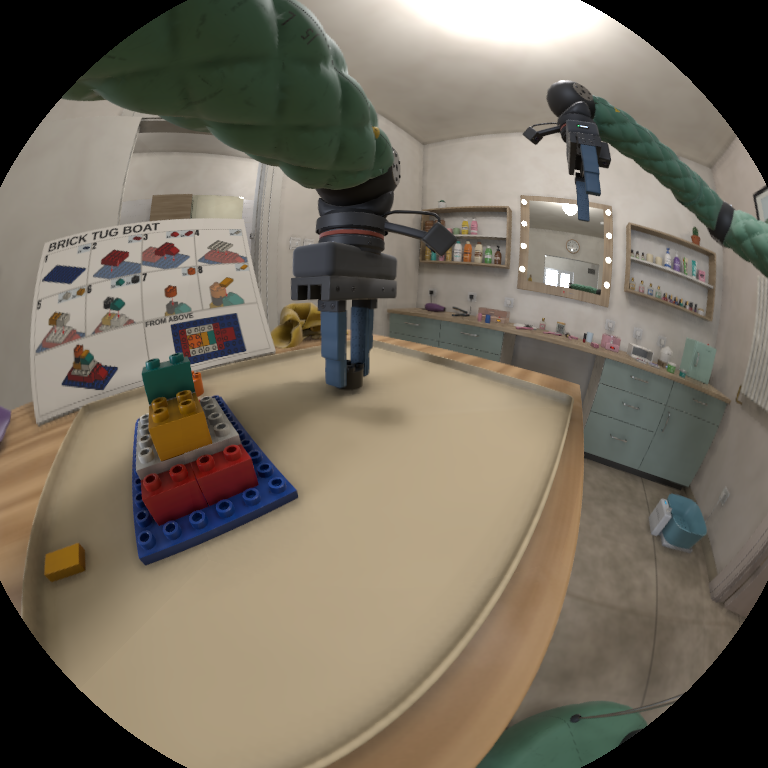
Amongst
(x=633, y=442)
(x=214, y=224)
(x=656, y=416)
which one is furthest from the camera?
(x=633, y=442)

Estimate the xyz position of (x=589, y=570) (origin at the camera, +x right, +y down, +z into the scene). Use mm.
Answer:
(907, 823, 676)

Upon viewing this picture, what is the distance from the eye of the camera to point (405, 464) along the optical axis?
0.535ft

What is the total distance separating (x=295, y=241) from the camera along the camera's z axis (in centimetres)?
137.2

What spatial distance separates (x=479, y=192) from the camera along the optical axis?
1.799 metres

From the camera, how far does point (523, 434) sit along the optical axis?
199 millimetres

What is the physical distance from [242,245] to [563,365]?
2.257 metres

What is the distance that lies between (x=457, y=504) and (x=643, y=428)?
76.63 inches

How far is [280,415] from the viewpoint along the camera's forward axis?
214 millimetres

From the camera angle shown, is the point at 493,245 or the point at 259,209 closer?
the point at 259,209

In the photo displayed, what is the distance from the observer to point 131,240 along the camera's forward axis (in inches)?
9.26

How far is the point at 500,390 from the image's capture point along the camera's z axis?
11.50 inches

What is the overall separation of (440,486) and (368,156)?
224 mm

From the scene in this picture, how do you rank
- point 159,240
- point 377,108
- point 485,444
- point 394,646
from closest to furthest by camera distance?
point 394,646 → point 485,444 → point 159,240 → point 377,108

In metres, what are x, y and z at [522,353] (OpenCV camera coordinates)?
(1.197, -0.264, 2.021)

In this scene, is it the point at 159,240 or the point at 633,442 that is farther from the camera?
the point at 633,442

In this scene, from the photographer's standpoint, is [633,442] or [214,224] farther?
[633,442]

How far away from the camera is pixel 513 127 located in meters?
1.265

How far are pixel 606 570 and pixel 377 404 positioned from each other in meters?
1.362

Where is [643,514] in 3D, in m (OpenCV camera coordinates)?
(1.562, 0.785, 0.854)

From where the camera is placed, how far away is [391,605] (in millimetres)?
75

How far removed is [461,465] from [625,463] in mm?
1995

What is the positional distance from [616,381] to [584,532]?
941 millimetres
